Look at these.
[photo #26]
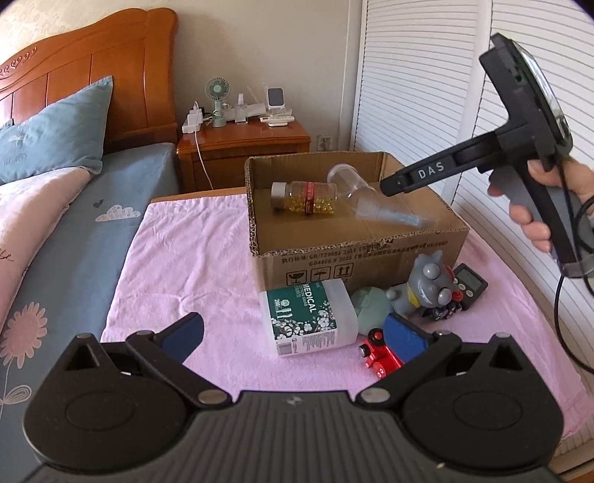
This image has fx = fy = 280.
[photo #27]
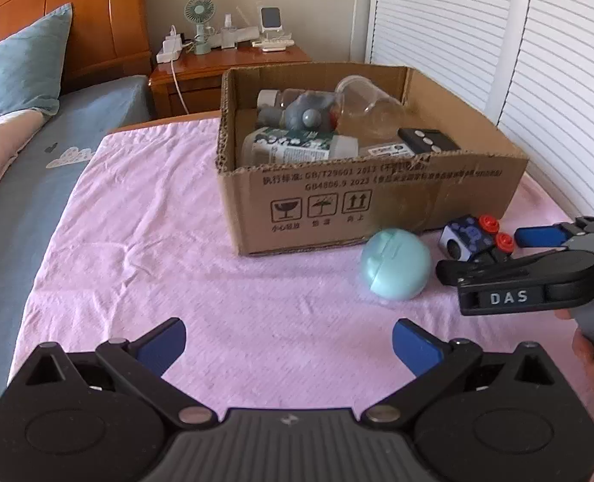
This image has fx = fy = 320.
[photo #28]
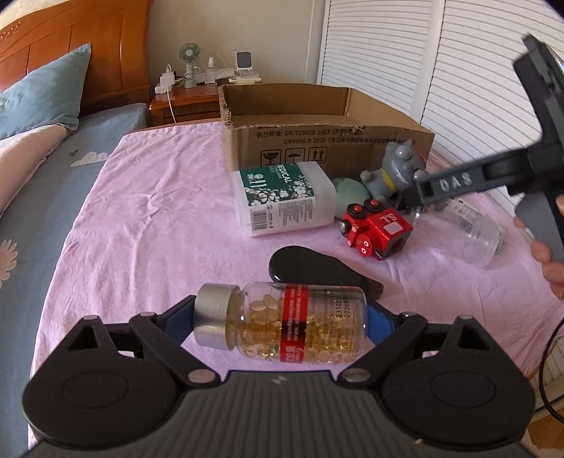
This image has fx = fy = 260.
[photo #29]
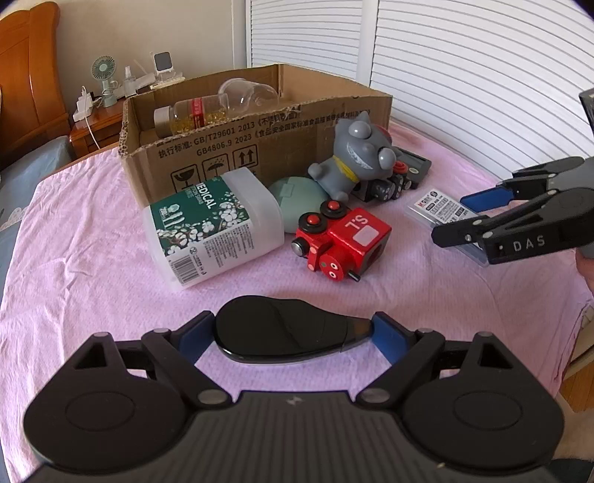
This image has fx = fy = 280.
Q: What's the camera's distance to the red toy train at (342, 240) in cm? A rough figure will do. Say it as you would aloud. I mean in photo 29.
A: seventeen centimetres
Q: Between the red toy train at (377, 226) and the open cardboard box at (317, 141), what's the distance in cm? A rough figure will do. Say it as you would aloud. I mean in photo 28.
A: ten centimetres
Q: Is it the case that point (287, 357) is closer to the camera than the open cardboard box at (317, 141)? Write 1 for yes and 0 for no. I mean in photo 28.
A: 1
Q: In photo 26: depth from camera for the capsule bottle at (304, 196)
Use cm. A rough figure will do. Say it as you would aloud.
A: thirty-eight centimetres
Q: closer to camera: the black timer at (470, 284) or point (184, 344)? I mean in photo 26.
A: point (184, 344)
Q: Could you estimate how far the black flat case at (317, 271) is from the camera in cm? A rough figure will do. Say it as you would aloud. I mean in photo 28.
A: nineteen centimetres
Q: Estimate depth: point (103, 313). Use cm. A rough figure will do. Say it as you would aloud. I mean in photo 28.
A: sixteen centimetres
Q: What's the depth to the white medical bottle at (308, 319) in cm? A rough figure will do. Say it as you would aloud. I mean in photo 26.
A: twenty-four centimetres
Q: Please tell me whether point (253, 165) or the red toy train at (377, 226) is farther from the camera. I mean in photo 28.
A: point (253, 165)
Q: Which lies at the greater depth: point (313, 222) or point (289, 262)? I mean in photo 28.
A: point (313, 222)
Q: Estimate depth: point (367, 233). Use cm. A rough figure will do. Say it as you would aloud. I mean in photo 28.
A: twenty-one centimetres
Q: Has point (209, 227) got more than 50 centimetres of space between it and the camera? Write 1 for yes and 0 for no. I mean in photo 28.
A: 0
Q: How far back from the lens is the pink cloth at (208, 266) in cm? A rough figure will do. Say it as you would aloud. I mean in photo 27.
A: twenty-three centimetres
